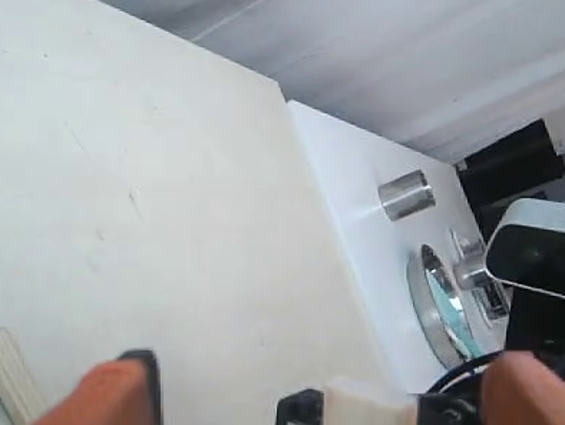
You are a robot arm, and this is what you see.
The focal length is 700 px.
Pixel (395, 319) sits 1023mm from the camera.
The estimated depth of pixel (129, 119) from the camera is 588mm.
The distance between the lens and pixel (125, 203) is 530mm.
